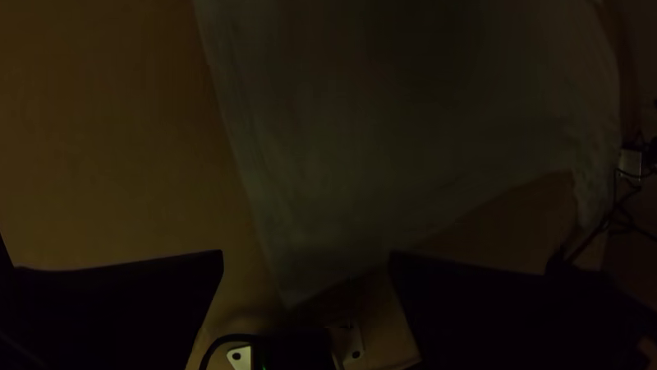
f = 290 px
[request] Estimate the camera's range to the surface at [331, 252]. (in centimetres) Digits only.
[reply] 20.1
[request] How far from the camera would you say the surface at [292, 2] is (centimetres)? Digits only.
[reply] 16.7
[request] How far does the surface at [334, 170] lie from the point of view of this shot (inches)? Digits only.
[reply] 7.6
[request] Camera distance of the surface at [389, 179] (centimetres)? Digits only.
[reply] 20.3
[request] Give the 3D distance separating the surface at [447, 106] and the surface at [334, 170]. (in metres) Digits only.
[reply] 0.105
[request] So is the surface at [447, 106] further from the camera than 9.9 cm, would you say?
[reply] Yes.
